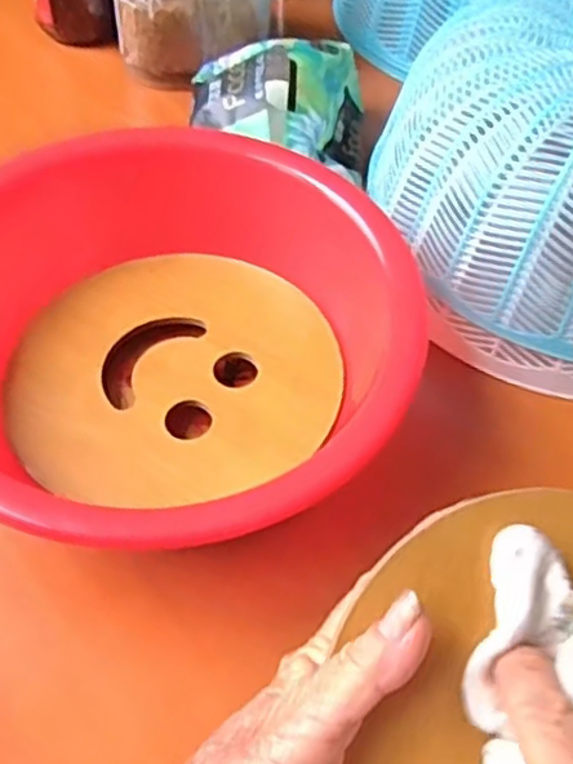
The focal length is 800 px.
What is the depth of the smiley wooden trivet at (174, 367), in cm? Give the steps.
Opposite edges: (3, 388), (344, 388)
Physical size ≈ 16.9 cm
Apparent size = 344 − 3 = 341 px
Depth = focal length × physical size / apparent size = 800 × 16.9 / 341 = 39.6 cm
